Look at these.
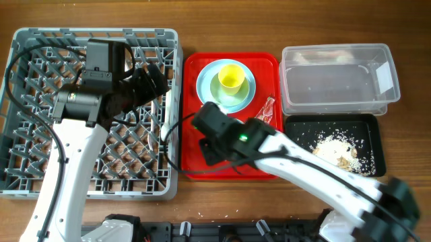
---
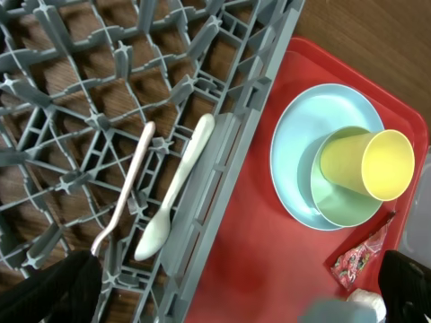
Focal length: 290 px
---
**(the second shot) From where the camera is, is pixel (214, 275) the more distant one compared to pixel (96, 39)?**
Yes.

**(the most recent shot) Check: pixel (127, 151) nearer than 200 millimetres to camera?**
No.

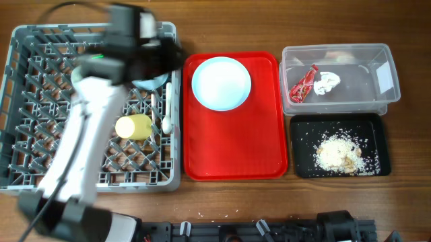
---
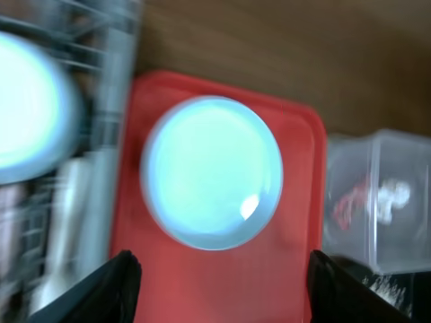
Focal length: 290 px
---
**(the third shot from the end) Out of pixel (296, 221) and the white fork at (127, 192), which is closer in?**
The white fork at (127, 192).

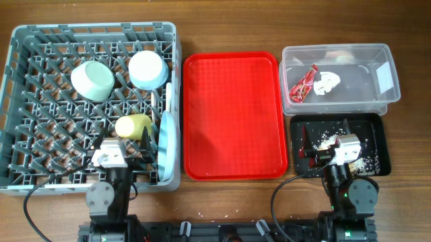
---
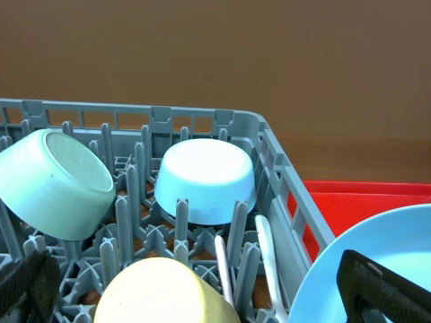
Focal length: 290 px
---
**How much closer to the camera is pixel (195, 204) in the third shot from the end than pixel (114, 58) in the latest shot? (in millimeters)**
156 millimetres.

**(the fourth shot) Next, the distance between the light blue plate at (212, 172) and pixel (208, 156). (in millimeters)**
Approximately 21 millimetres.

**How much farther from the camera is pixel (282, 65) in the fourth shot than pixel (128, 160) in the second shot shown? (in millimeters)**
142 millimetres.

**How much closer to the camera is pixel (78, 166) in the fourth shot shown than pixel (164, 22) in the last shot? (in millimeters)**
219 millimetres.

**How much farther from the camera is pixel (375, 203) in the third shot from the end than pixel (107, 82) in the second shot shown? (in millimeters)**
72 millimetres.

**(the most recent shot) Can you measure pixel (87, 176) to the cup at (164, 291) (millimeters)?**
Approximately 166 millimetres.

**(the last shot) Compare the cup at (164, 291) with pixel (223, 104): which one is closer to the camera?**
The cup at (164, 291).

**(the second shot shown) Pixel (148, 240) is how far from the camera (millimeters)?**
Approximately 280 millimetres.

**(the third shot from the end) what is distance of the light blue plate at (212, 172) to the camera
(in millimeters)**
Approximately 373 millimetres.

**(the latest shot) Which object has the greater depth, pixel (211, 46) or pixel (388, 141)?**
Pixel (388, 141).

